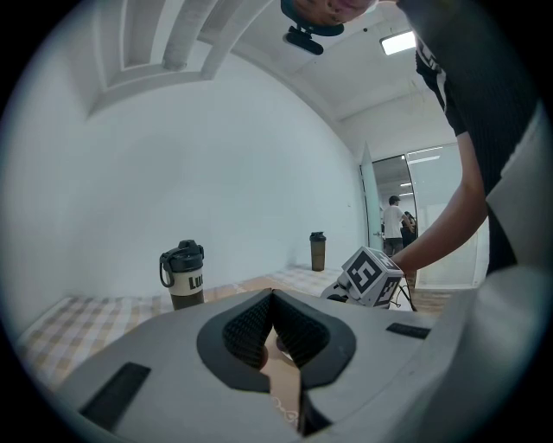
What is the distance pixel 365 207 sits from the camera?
232.8 cm

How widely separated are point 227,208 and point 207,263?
0.255 meters

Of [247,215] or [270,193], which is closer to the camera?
[247,215]

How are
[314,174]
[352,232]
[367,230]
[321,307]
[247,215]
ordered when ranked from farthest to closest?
[367,230] > [352,232] > [314,174] > [247,215] > [321,307]

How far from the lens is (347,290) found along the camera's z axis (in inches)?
8.21

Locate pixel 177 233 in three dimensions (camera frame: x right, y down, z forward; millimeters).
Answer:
(-383, 50, 429)

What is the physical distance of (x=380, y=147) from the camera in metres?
2.141

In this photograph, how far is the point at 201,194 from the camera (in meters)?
0.502

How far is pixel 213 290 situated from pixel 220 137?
0.715 meters

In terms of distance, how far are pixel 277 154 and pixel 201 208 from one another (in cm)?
60.7

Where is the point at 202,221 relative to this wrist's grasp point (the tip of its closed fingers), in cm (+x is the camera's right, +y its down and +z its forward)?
(-31.7, -4.6, 38.8)

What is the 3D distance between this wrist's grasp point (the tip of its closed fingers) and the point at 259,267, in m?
0.591

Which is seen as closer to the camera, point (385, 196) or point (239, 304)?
point (239, 304)

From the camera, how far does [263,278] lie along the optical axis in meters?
0.613

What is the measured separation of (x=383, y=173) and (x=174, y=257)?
11.447 feet

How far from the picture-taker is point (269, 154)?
77.6 centimetres

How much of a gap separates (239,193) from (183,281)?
48.0 centimetres

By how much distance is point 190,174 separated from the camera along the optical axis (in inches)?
18.65

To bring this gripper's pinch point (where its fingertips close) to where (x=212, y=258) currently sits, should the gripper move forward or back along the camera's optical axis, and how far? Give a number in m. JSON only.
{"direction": "forward", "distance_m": 0.399}

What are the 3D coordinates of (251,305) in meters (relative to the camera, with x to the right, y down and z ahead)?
(-0.016, 0.055, 0.074)

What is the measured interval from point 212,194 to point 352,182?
215.3 cm

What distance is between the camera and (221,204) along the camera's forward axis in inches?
21.94

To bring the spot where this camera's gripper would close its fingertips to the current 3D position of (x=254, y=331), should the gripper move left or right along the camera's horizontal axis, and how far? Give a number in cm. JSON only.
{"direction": "left", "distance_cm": 2.3}

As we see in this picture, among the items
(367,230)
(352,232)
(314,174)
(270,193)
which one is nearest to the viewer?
(270,193)

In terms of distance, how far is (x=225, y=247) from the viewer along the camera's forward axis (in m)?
0.550

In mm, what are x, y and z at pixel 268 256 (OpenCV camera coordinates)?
(-49, 201, 702)

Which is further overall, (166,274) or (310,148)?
(310,148)
